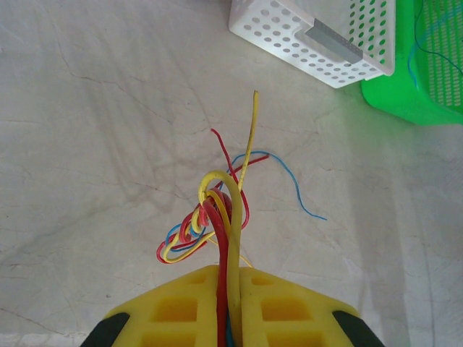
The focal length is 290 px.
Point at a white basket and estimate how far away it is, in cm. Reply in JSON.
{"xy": [323, 41], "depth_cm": 30.0}
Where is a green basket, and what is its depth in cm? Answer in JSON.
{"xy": [423, 92], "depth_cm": 35.8}
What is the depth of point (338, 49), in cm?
30.8
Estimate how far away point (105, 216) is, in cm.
24.0
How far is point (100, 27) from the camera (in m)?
0.254
